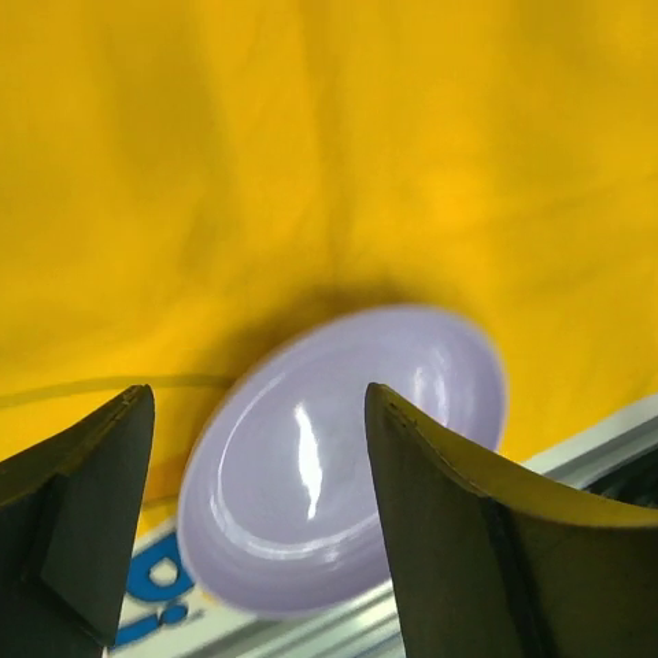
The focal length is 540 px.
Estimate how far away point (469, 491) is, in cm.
7.7
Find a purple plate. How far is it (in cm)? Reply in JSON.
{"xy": [278, 527], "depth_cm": 30.8}
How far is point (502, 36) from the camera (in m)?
0.237
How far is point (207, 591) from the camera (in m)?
0.276
